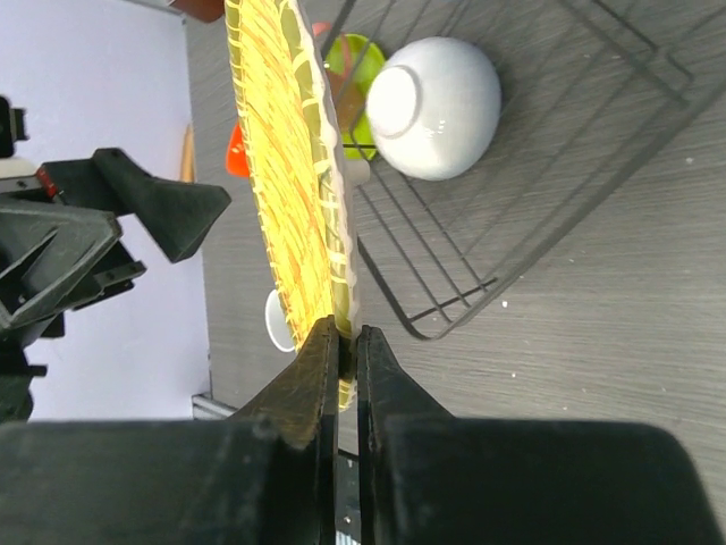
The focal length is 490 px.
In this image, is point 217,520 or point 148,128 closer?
point 217,520

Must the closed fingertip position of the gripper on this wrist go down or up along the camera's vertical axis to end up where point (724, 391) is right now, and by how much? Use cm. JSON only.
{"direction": "down", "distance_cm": 6.0}

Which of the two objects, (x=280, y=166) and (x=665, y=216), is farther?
(x=665, y=216)

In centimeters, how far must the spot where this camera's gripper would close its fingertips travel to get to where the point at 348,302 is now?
2.8

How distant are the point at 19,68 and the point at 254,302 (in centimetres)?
50.3

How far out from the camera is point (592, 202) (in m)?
0.360

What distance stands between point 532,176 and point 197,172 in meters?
0.615

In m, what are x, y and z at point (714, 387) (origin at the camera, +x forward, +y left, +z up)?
(0.321, -0.231, -0.076)

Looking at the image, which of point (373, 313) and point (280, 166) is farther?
point (373, 313)

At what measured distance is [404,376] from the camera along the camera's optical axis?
9.8cm

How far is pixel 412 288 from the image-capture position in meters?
0.507

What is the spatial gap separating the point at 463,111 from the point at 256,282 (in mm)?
445

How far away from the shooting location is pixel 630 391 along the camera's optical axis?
35.9 centimetres

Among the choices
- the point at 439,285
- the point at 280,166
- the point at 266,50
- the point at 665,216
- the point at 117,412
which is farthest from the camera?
the point at 117,412

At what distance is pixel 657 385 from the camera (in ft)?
1.133

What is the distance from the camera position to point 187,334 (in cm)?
91.5

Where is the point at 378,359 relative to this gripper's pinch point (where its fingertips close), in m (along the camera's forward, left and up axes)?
(-0.042, -0.007, -0.002)

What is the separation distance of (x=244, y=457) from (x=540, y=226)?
15.78 inches

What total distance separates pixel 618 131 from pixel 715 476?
24.4 cm

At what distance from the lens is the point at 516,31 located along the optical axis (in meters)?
0.400

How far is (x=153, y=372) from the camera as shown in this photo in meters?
0.872

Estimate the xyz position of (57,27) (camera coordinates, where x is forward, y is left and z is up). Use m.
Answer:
(0.769, 0.486, 0.388)

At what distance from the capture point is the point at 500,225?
0.426m

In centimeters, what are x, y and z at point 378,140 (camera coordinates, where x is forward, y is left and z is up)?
(41.2, -1.3, 11.1)

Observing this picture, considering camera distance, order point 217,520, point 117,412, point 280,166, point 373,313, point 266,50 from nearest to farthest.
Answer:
point 217,520, point 266,50, point 280,166, point 373,313, point 117,412

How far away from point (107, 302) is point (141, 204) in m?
0.549

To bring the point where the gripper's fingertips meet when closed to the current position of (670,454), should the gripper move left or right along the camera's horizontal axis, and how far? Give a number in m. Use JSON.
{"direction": "right", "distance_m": 0.025}
